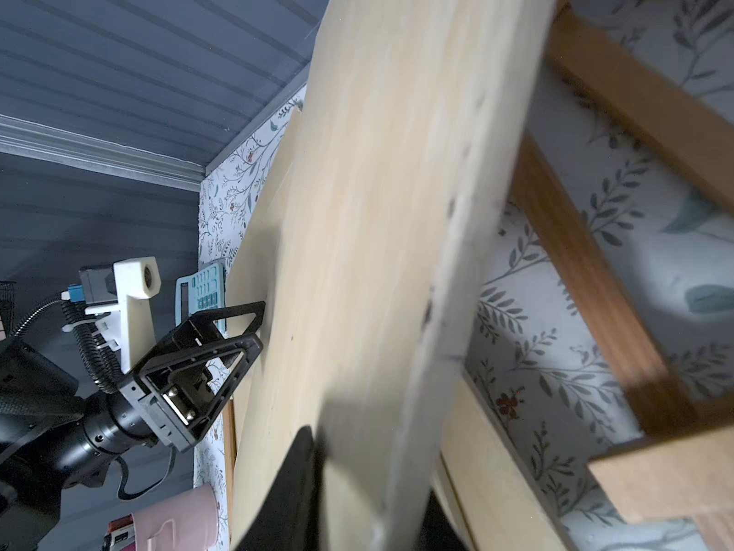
distance from camera to the spot at (198, 233) in millimeters? Answer in JSON.
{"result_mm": 641}
distance from camera to the spot at (175, 129) in millimeters? Answer in JSON.
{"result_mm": 518}
distance from camera to the spot at (647, 109) in millimeters? Answer in JSON.
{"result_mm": 137}
distance from camera to the spot at (22, 227) in millimeters? Answer in JSON.
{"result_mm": 493}
distance from camera to the spot at (609, 47) in millimeters? Answer in JSON.
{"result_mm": 146}
distance from camera to the spot at (593, 431) in millimeters? Answer in JSON.
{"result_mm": 161}
For the log: distance between the spot at (198, 233) and the spot at (647, 109) in millimeters? Answer in JSON.
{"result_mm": 696}
